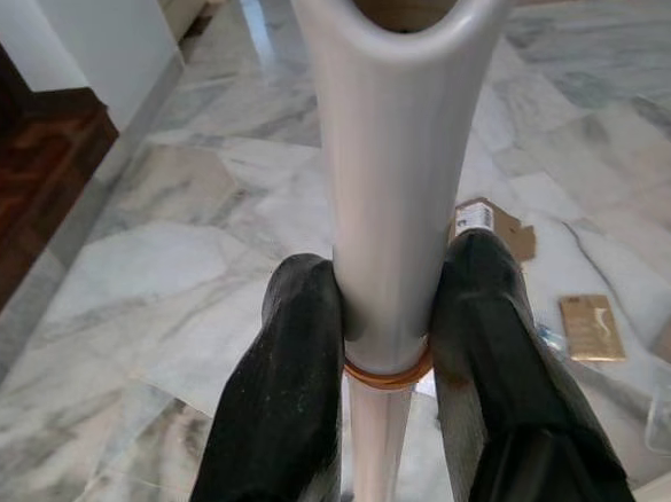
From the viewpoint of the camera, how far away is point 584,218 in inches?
40.17

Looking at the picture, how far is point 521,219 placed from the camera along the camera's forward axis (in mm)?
1049

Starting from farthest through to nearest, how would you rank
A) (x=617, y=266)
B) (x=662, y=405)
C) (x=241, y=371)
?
(x=617, y=266)
(x=662, y=405)
(x=241, y=371)

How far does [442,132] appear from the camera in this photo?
0.06 m

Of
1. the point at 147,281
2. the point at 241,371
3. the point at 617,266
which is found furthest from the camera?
the point at 147,281

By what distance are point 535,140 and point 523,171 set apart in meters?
0.13

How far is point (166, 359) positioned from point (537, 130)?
3.575 feet

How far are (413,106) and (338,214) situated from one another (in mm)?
22

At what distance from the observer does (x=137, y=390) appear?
934 mm

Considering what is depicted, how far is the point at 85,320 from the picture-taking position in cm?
107.8

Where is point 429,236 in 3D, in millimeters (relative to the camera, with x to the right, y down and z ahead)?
(15, -2, 75)

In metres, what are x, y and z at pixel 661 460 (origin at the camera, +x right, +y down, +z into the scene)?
(0.498, 0.320, 0.694)

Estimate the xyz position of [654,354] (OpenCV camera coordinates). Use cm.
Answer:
(56.2, 18.3, 80.0)

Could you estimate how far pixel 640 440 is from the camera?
0.72 metres

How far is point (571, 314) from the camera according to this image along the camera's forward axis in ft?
2.84

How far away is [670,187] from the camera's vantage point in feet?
3.40

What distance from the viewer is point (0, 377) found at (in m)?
1.00

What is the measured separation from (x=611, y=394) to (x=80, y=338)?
106.8 cm

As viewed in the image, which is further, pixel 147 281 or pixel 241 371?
pixel 147 281

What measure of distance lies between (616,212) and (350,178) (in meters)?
1.14

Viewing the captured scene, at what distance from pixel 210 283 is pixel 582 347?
2.573 ft

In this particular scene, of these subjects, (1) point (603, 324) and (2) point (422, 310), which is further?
(1) point (603, 324)
